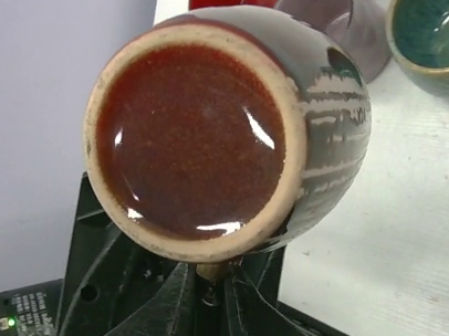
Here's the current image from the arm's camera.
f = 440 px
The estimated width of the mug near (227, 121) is 7.9 cm.
